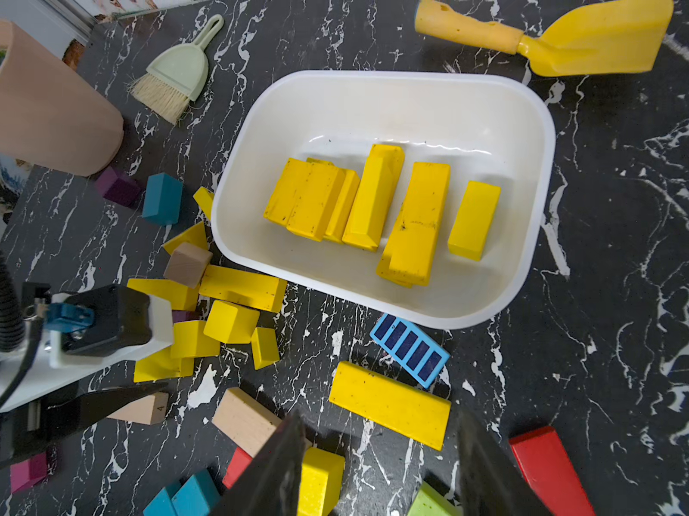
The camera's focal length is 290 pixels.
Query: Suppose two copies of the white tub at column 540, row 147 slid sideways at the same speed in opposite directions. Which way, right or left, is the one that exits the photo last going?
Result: left
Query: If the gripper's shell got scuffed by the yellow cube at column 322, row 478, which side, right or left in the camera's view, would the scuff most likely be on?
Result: left
